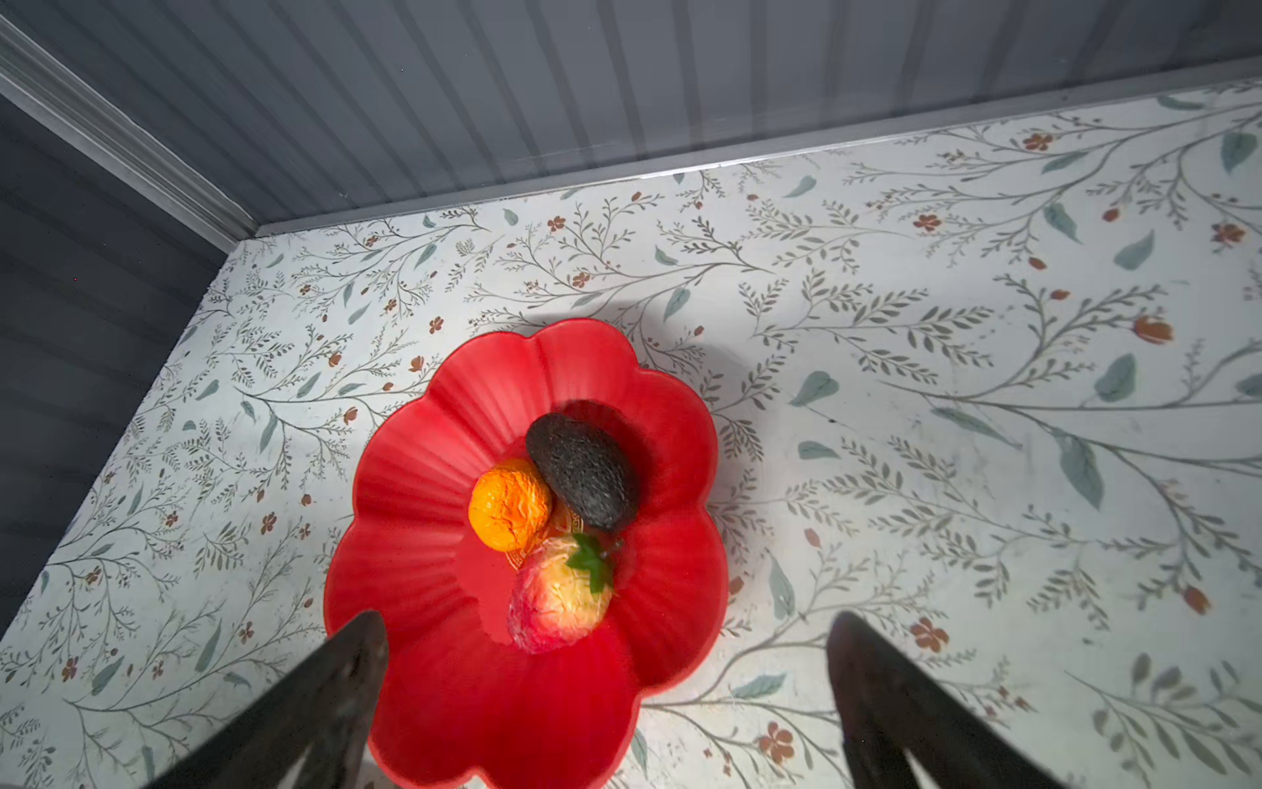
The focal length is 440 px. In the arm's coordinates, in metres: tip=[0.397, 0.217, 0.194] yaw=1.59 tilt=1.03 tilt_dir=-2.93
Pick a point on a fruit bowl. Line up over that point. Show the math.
Fruit bowl: pixel (520, 717)
Where the gripper would land: (692, 648)
Error right in the image: about -0.098 m
Error up in the image: about -0.027 m
Image right, in the arm's axes = (cos(yaw), sin(yaw)) = (cos(1.59), sin(1.59)) = (-0.019, 1.000)
Image up, in the arm's axes = (-sin(yaw), cos(yaw)) = (-1.000, -0.019)
Move = error right * image right + error up * image up = -0.098 * (-0.019, 1.000) + (-0.027) * (-1.000, -0.019) = (0.029, -0.097) m
Goal = tip + move = (0.397, 0.217) + (0.029, -0.097) = (0.426, 0.120) m
Distance to move = sqrt(0.029^2 + (-0.097)^2) = 0.101 m
Lined up to begin with (within 0.02 m)? 0.101 >= 0.02, so no
